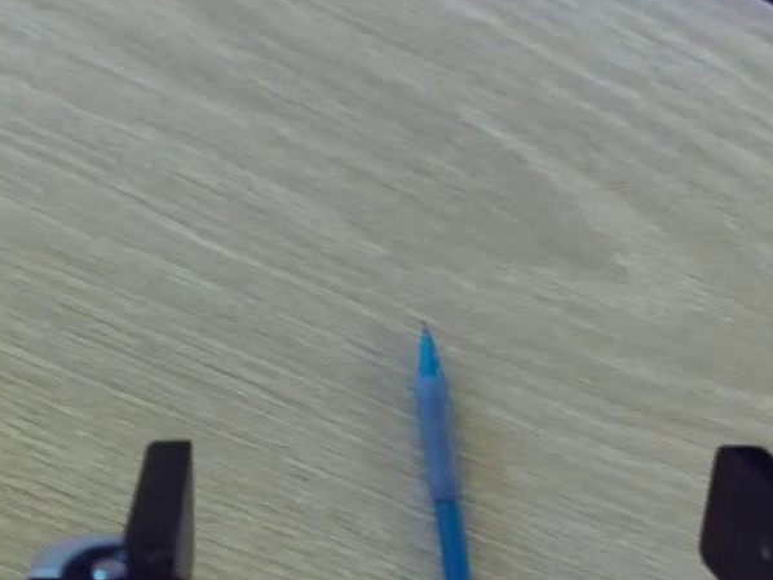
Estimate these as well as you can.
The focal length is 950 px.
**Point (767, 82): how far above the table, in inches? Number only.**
0.0

